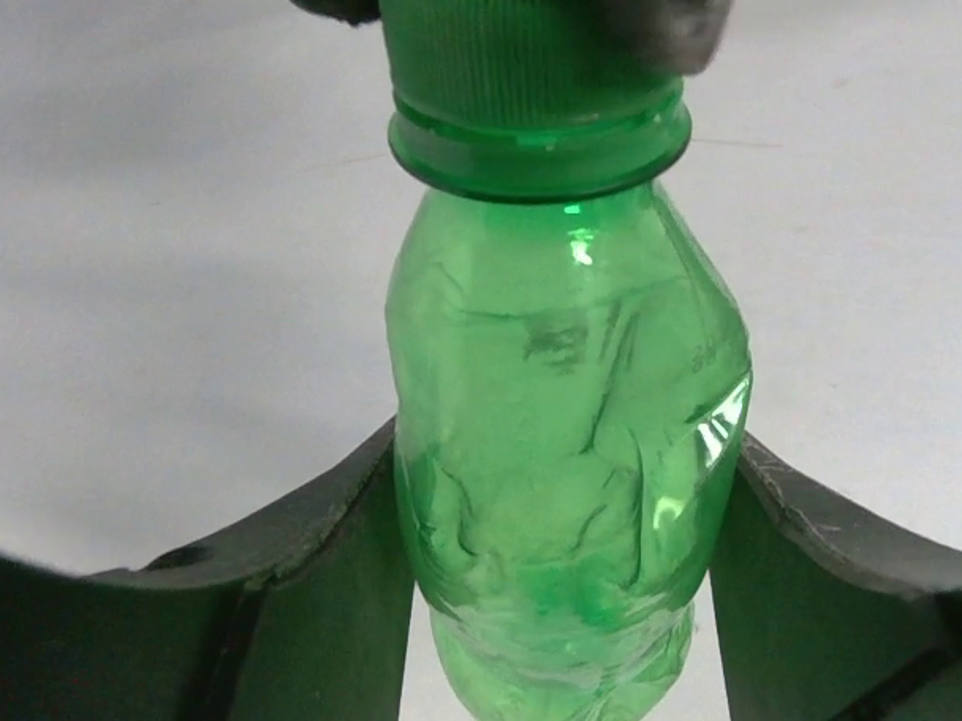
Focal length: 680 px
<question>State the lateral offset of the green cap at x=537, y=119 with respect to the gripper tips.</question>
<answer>left 0.2 cm</answer>
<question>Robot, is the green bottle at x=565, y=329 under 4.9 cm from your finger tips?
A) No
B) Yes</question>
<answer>A</answer>
